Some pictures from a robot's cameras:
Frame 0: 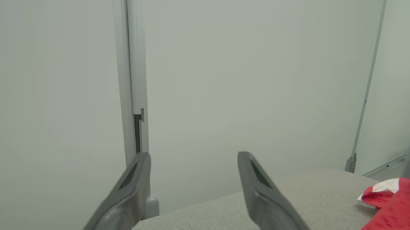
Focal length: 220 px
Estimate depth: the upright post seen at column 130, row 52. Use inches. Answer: Somewhere near 21.8 inches.
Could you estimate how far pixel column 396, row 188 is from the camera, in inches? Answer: Close to 14.0 inches.
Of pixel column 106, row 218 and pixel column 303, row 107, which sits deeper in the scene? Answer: It would be pixel column 303, row 107.
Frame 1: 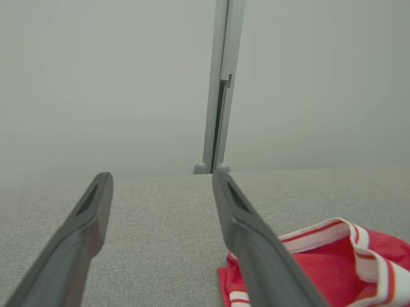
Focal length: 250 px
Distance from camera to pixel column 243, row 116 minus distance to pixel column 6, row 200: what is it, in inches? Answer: 15.8 inches farther.
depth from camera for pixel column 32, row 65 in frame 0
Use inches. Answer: 18.2 inches or so.
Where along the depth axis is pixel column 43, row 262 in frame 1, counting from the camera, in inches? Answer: Somewhere near 2.3 inches.
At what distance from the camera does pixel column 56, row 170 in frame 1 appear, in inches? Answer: The camera is 27.2 inches from pixel column 56, row 170 in frame 1.
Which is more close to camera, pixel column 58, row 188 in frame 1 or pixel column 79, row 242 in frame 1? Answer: Pretty sure it's pixel column 79, row 242 in frame 1.
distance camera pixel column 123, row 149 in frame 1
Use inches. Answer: About 28.1 inches.
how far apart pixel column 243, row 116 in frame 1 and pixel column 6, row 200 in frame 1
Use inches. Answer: It's about 23.7 inches.
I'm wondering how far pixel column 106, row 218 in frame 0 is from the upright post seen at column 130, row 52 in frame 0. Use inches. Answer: Best guess: 21.5 inches.
